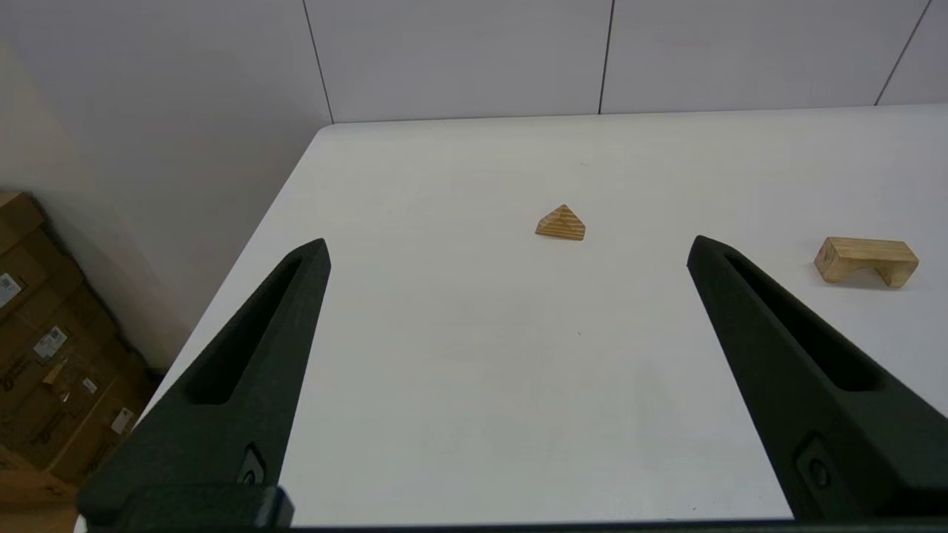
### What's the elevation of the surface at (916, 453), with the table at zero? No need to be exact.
0.23 meters

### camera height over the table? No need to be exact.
0.29 meters

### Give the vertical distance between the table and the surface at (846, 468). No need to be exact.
0.22 meters

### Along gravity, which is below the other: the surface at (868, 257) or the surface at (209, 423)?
the surface at (868, 257)

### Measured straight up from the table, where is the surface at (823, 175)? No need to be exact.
0.00 meters

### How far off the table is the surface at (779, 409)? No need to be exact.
0.21 meters

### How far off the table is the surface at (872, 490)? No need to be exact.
0.22 meters

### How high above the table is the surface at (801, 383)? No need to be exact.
0.22 meters

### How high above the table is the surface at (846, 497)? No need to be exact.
0.22 meters

